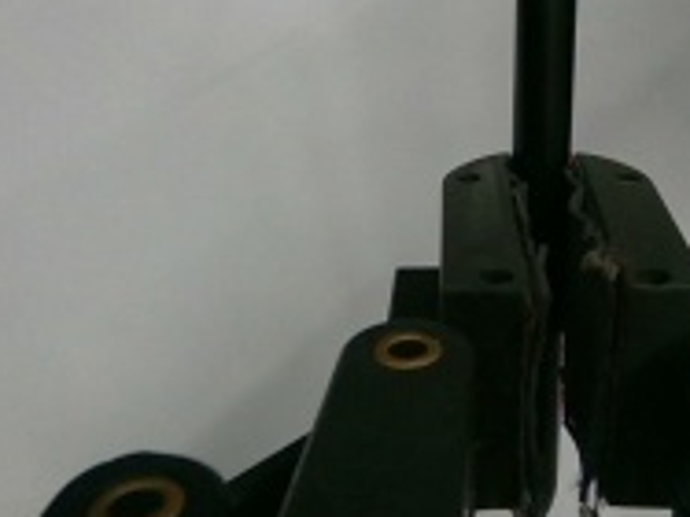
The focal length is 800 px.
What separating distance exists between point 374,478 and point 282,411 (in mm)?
125

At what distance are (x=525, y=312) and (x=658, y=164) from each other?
0.550 ft

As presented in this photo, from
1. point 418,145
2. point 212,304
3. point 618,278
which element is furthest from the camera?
point 418,145

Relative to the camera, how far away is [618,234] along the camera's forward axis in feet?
0.262

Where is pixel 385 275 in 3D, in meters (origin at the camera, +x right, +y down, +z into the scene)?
(0.011, 0.004, 0.201)

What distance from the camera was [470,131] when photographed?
229 millimetres

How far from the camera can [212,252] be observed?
20.5 cm

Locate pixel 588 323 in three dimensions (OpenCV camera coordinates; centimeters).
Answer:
(2.5, 0.7, 8.1)

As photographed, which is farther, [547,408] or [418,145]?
[418,145]

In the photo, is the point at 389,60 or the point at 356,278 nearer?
the point at 356,278

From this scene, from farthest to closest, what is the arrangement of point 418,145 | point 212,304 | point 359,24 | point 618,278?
point 359,24, point 418,145, point 212,304, point 618,278

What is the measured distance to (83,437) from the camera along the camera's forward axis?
0.588 ft

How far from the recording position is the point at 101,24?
249 mm

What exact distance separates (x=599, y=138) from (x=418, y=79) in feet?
0.188

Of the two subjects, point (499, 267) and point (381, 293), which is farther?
point (381, 293)

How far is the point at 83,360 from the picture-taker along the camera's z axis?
18.9 centimetres

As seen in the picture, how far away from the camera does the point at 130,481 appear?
0.063 metres

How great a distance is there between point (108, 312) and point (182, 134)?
0.056m

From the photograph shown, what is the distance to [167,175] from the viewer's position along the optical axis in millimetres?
217

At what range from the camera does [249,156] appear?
0.222 metres

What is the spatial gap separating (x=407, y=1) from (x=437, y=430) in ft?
0.722

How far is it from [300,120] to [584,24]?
4.09 inches

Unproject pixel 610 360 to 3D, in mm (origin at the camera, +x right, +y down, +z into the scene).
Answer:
(26, 10, 75)
